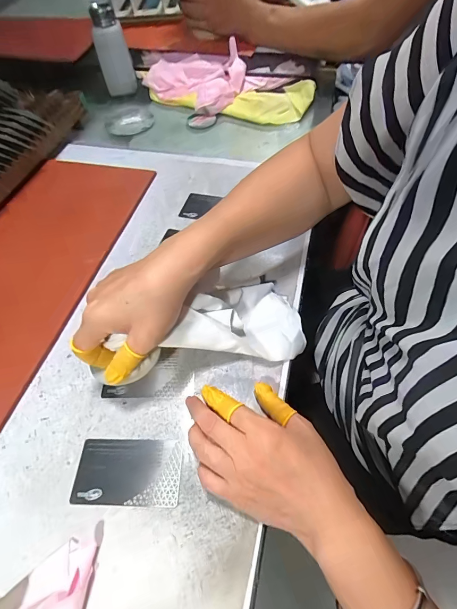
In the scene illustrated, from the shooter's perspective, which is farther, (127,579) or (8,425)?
(8,425)

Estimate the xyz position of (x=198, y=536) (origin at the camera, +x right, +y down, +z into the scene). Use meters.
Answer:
(-0.023, 0.175, 0.250)

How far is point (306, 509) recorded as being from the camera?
0.227m

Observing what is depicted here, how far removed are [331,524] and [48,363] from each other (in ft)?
0.964

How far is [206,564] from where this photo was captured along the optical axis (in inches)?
9.42

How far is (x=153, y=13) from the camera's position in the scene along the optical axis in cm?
77.2

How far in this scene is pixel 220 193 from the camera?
47.5 cm

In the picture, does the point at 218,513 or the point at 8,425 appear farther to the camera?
the point at 8,425

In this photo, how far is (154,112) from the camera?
612 millimetres

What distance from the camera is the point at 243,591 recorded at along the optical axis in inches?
9.00

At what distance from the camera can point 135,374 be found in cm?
28.2

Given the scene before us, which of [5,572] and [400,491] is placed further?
[400,491]

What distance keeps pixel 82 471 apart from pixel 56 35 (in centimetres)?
100.2

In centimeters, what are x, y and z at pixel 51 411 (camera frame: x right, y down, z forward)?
(-16.6, 10.0, 31.3)

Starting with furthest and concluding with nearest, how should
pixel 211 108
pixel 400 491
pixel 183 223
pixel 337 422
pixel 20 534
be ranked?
pixel 211 108 → pixel 183 223 → pixel 337 422 → pixel 400 491 → pixel 20 534

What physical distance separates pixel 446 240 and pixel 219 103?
522mm

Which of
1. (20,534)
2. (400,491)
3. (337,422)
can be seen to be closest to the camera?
(20,534)

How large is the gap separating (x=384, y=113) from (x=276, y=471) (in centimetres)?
26.5

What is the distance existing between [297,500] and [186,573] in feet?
0.317

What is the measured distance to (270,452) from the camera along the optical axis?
0.237m

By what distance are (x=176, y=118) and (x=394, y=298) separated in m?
0.537

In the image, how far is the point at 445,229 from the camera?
0.591ft

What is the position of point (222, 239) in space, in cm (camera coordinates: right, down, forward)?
(-0.5, -5.3, 27.7)
